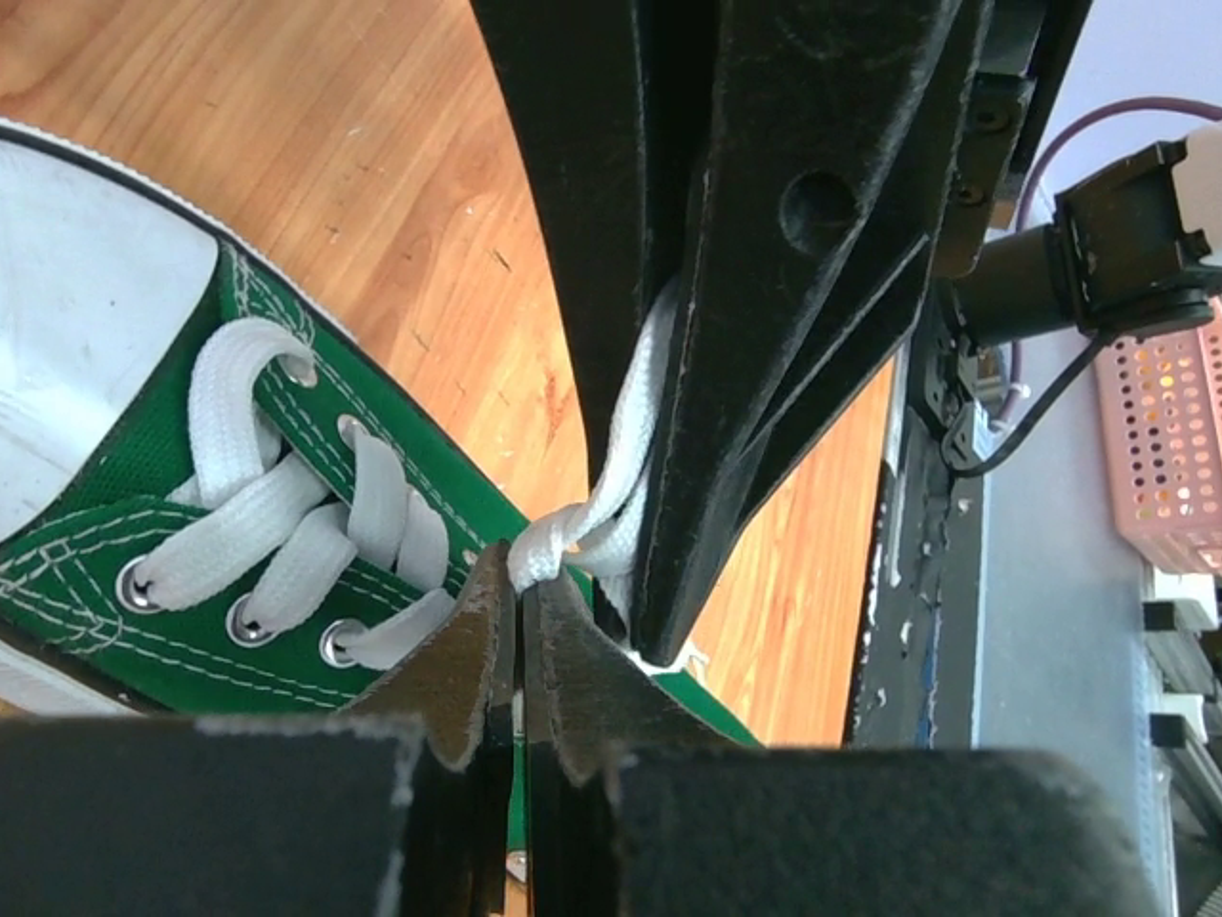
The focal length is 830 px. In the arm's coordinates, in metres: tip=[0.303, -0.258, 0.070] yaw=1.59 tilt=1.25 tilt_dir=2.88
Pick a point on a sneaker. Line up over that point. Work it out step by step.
Sneaker: pixel (77, 447)
Going straight down, the gripper lands at: (520, 563)
Error right in the picture ≈ -0.071 m
Error up in the picture ≈ 0.011 m
Picture right, in the arm's axes = (cos(yaw), sin(yaw)) = (cos(1.59), sin(1.59)) = (-0.019, 1.000)
Picture up, in the arm's axes = (-sin(yaw), cos(yaw)) = (-1.000, -0.019)
Move = error right × picture right + error up × picture up = -0.071 × (-0.019, 1.000) + 0.011 × (-1.000, -0.019) = (-0.010, -0.071) m
Target = tip + move = (0.303, -0.258) + (-0.010, -0.071) = (0.293, -0.329) m
Length of the move = √((-0.010)² + (-0.071)²) = 0.072 m
Already lined up (within 0.02 m)? 0.072 ≥ 0.02, so no
